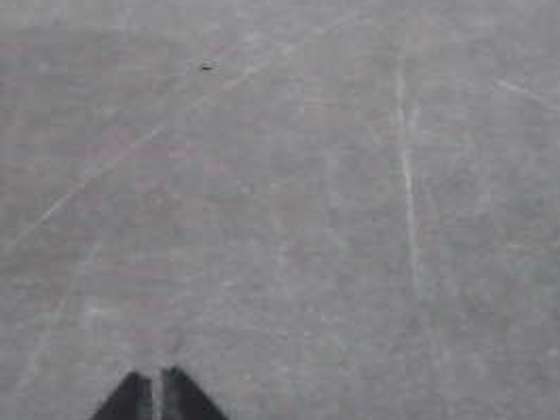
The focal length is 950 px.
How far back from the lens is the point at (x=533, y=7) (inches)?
22.7
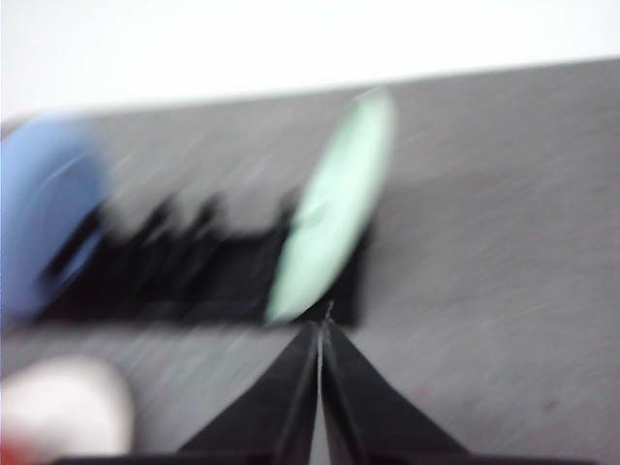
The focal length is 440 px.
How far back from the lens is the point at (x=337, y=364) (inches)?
3.9
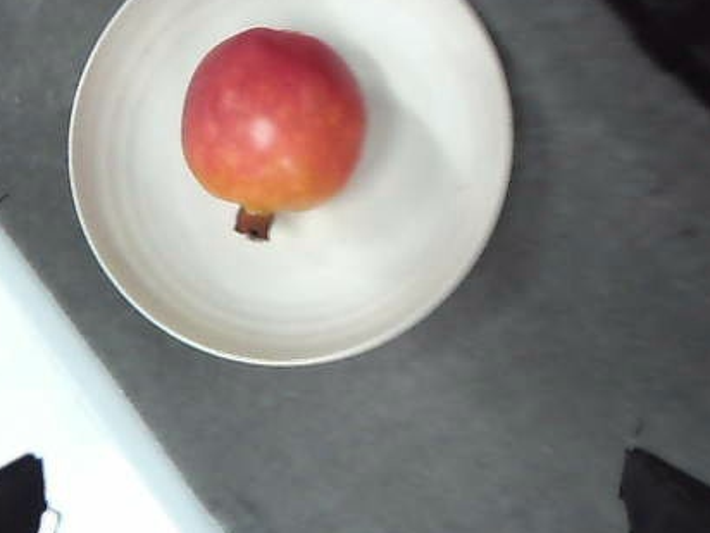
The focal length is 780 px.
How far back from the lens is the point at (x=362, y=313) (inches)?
14.1
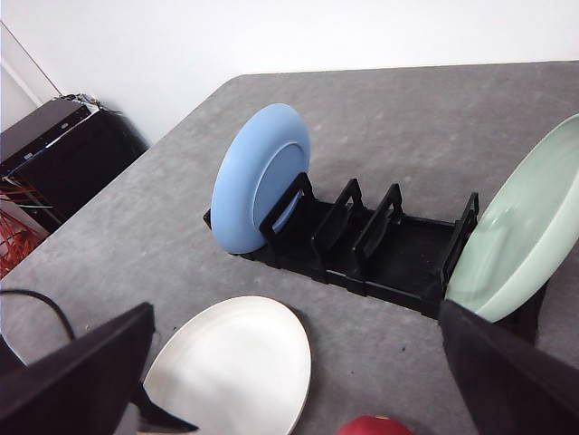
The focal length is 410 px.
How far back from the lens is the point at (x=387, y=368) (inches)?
15.7
